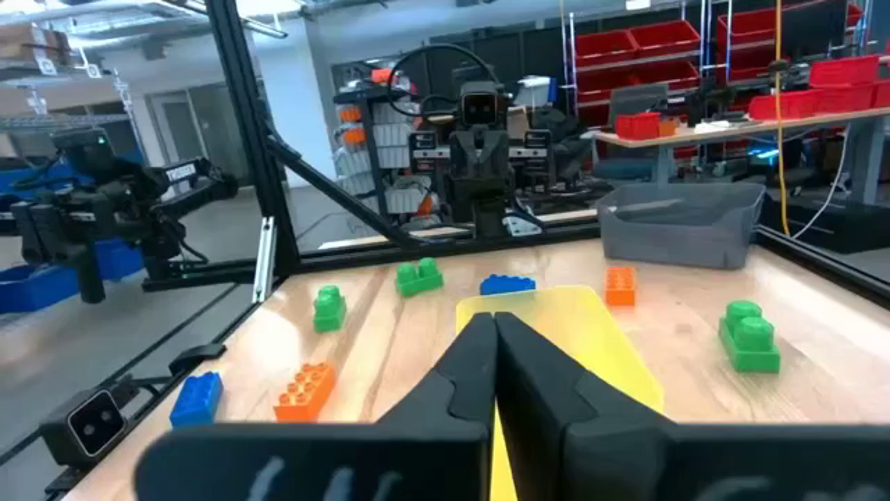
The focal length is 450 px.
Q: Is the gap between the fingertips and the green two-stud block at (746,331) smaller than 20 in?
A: Yes
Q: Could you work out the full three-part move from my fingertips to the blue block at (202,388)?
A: Left 9.6 in, down 8.5 in and forward 10.1 in
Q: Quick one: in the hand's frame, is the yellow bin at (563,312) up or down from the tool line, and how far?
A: Down 5.6 in
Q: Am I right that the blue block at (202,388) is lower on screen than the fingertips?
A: Yes
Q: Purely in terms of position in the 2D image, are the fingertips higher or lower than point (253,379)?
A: Higher
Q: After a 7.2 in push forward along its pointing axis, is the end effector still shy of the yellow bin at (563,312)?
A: Yes
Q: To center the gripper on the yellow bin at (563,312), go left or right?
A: Right
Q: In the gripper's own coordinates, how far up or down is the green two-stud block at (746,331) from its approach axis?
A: Down 5.2 in
